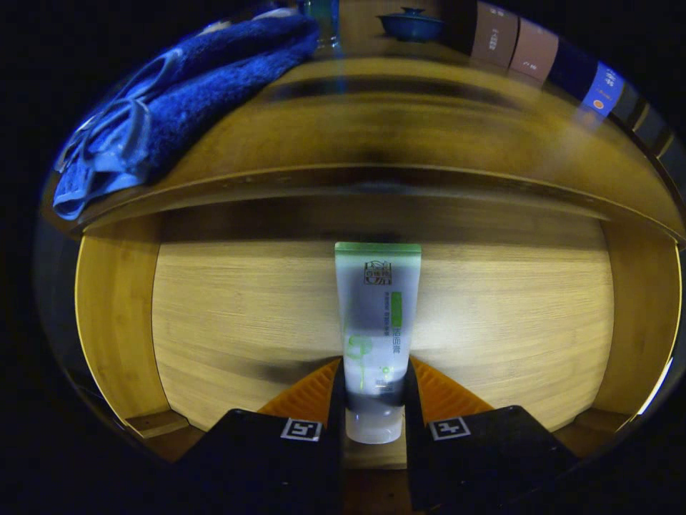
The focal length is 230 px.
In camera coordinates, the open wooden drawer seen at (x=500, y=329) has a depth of 134 mm.
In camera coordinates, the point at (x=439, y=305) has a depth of 145 mm.
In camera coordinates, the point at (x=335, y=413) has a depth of 83 mm.
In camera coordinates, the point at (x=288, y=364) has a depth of 152 mm.
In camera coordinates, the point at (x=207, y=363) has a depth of 159 mm.
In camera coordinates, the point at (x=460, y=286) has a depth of 146 mm.
